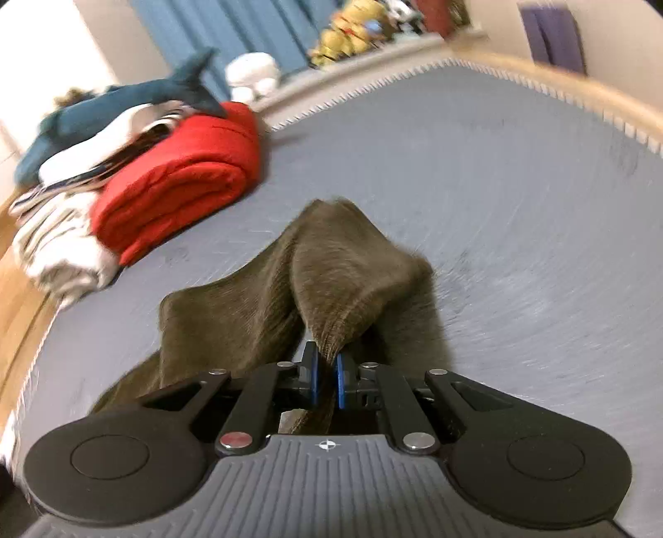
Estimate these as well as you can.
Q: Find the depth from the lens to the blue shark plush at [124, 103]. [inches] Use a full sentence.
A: From the viewpoint of this photo, the blue shark plush at [124, 103] is 28.5 in away.
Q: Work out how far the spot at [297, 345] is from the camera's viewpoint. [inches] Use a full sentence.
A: The estimated depth of the spot at [297, 345] from the camera is 12.4 in.
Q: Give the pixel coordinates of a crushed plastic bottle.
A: I'd need a view that shows the crushed plastic bottle, and this one doesn't.
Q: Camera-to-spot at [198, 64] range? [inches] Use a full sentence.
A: The camera's distance to the spot at [198, 64] comes out to 25.7 in.
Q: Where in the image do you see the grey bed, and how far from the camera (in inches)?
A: [518, 198], 14.3 in
